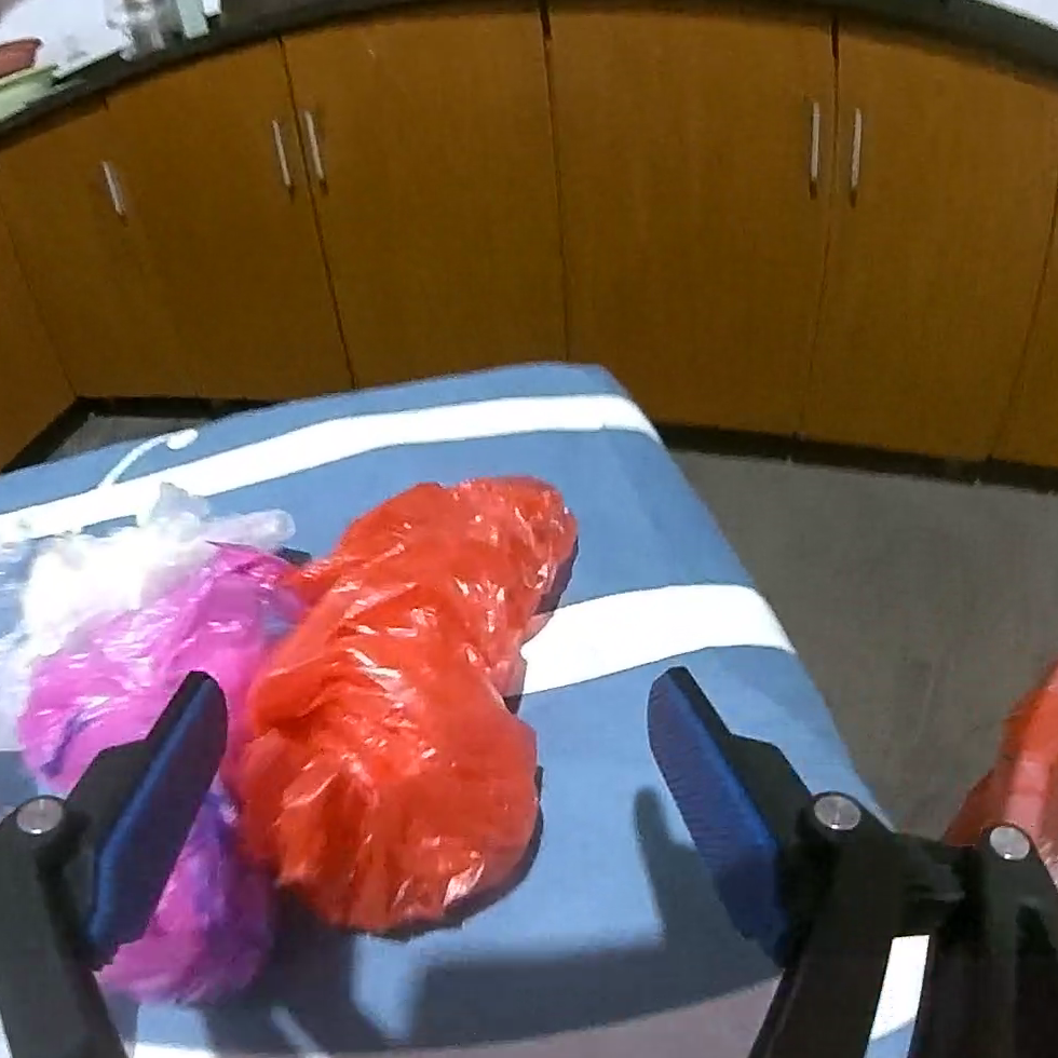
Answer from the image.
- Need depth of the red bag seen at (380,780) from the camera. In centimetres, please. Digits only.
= 12.9
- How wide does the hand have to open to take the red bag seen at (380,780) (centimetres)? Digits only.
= 6.0
